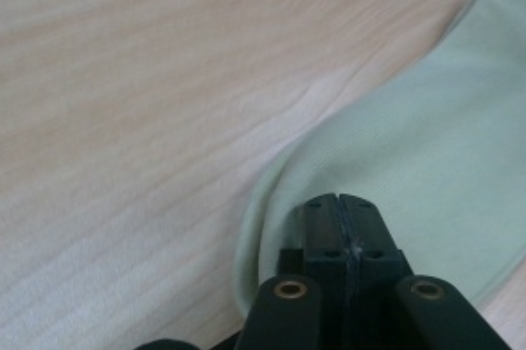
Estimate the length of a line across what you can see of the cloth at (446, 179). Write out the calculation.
True size ≈ 7.4 cm
Edges: (376, 90), (514, 265)
Size in pixels = sqrt((514 - 376)^2 + (265 - 90)^2) = 223 px
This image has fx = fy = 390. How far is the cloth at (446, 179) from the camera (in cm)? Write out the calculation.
Depth = focal length * true size / size in pixels = 390 * 7.4 / 223 = 12.9 cm
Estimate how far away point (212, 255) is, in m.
0.116
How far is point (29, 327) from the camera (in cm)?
10.2
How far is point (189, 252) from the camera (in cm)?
11.6
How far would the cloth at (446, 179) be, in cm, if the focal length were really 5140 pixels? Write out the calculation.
Depth = focal length * true size / size in pixels = 5140 * 7.4 / 223 = 170.6 cm
